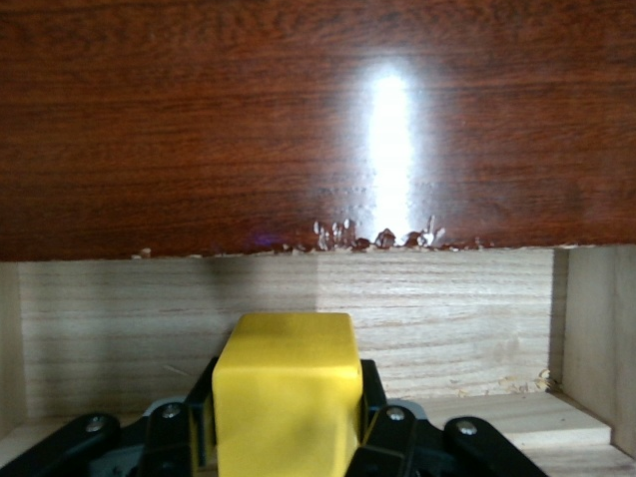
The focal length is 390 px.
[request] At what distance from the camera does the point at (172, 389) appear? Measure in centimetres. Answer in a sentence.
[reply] That's 20.9 cm.
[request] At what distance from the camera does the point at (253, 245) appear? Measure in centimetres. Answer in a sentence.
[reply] That's 12.2 cm.
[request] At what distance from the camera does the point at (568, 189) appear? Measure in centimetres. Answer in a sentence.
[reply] That's 13.1 cm.
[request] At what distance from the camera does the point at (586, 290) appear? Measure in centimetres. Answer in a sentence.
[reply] That's 21.3 cm.
